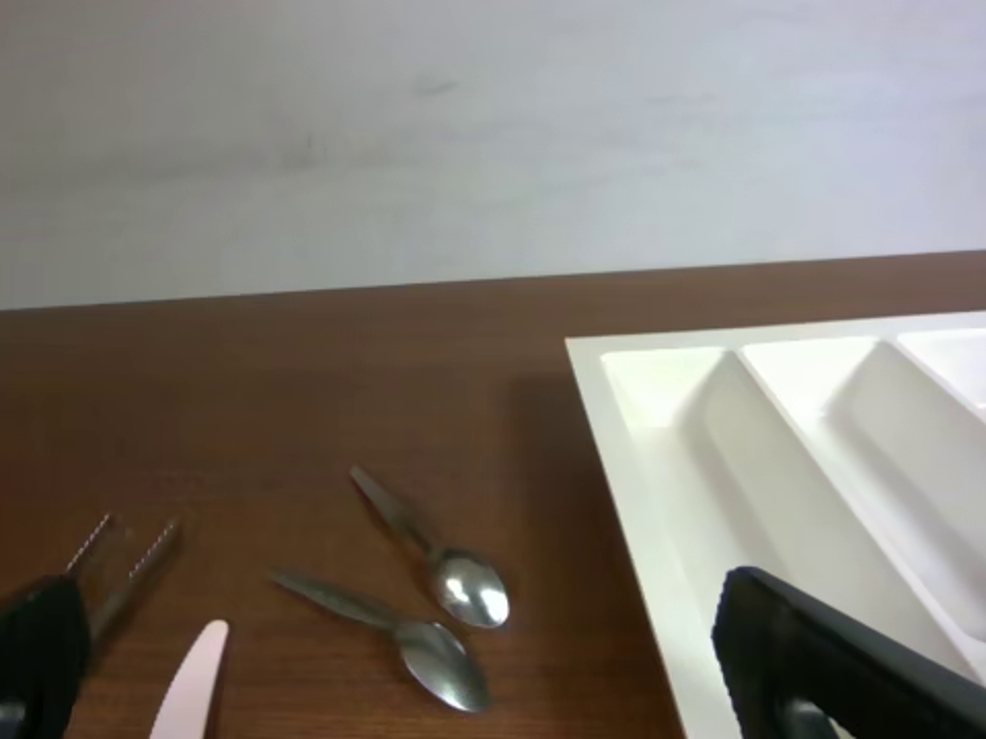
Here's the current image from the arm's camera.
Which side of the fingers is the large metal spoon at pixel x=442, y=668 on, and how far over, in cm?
right by 1.5 cm
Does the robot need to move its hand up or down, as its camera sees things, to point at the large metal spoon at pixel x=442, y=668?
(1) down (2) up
(1) down
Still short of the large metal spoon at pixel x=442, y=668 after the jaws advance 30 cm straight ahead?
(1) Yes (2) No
(2) No
